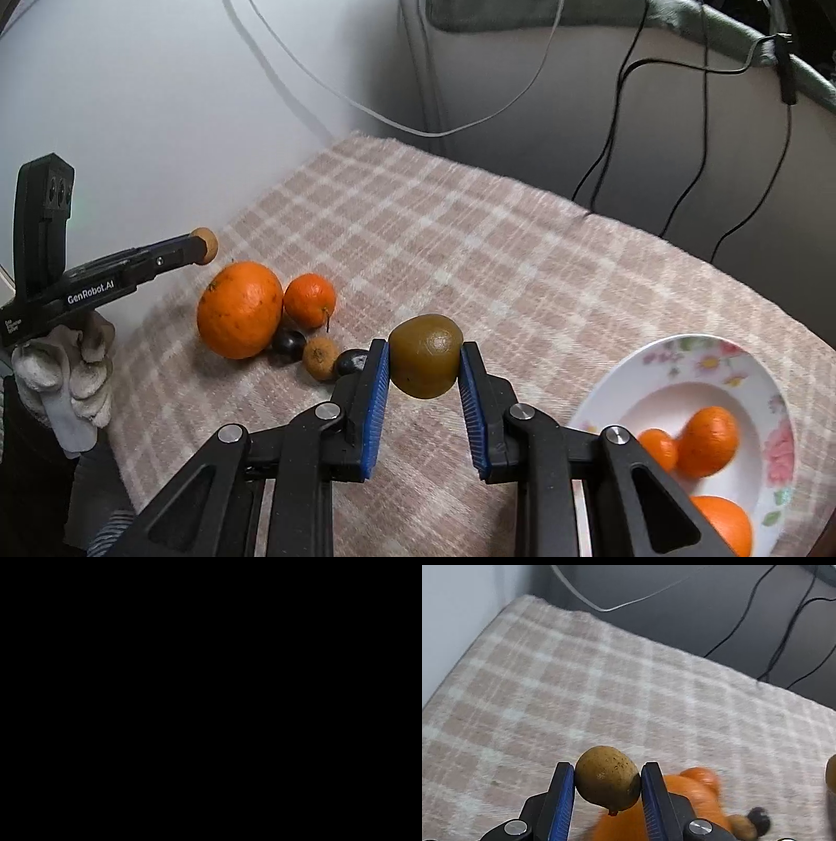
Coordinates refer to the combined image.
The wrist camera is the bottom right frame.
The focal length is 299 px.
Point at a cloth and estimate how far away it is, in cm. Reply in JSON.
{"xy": [527, 703], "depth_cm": 23.0}
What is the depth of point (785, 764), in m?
0.267
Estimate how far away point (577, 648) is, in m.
0.297
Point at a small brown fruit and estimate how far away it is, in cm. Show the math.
Location: (608, 778)
Edge pixels: (592, 803), (625, 754)
Span in pixels = sqrt((625 - 592)^2 + (803 - 754)^2) = 59 px
Real span: about 2.4 cm
Distance from the camera = focal length * real span / span in pixels = 299 * 2.4 / 59 = 12.2 cm
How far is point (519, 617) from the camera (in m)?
0.299
